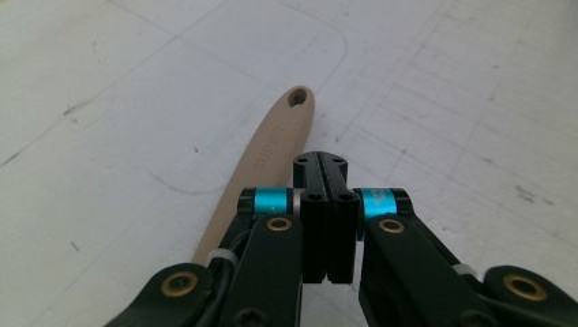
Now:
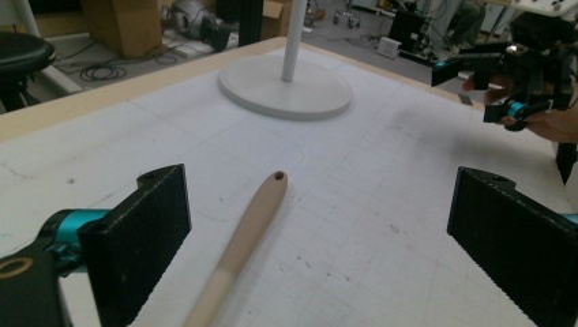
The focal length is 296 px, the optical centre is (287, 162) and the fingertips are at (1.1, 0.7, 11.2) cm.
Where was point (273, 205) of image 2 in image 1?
[287, 154]
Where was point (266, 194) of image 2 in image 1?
[274, 134]
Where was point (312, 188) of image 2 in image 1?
[362, 114]
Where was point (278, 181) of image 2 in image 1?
[297, 108]
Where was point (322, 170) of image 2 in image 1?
[381, 75]
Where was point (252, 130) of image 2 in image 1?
[259, 6]
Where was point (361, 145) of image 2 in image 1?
[456, 15]
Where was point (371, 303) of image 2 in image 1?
out of view
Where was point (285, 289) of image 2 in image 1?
out of view
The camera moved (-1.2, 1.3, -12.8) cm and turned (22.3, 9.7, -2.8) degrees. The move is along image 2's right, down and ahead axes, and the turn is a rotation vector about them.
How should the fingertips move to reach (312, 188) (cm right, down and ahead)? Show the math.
In image 1: (362, 114)
Lens distortion: small
Corrected for the turn = (362, 114) rotated by (-22.3, -9.7, 2.8) degrees = (310, 233)
Disparity in y = 233 - 188 = 45 px
Pixels from centre = 233 - 162 = 71 px
Depth = (focal length * move down - pixels from centre * move ahead) / disparity = (296 * 1.3 - 71 * (-12.8)) / 45 = (384.8 - (-908.8)) / 45 = 1293.6 / 45 = 28.7 cm
Right of the camera = (x - centre x) * depth / focal length = (312 - 287) * 28.7 / 296 = 2.4 cm
Down from the camera = (y - centre y) * depth / focal length = (188 - 162) * 28.7 / 296 = 2.5 cm
From the fingertips = (right, down, depth) - fingertips = (2.4, 2.5, 28.7) - (1.1, 0.7, 11.2) = (1.3, 1.8, 17.5) cm
Between the fingers? no
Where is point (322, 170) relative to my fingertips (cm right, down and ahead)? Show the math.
In image 1: (381, 75)
Lens distortion: small
Corrected for the turn = (381, 75) rotated by (-22.3, -9.7, 2.8) degrees = (327, 197)
Disparity in y = 197 - 170 = 27 px
Pixels from centre = 197 - 162 = 35 px
Depth = (focal length * move down - pixels from centre * move ahead) / disparity = (296 * 1.3 - 35 * (-12.8)) / 27 = (384.8 - (-448)) / 27 = 832.8 / 27 = 30.8 cm
Right of the camera = (x - centre x) * depth / focal length = (322 - 287) * 30.8 / 296 = 3.6 cm
Down from the camera = (y - centre y) * depth / focal length = (170 - 162) * 30.8 / 296 = 0.8 cm
From the fingertips = (right, down, depth) - fingertips = (3.6, 0.8, 30.8) - (1.1, 0.7, 11.2) = (2.5, 0.1, 19.6) cm
Between the fingers? no
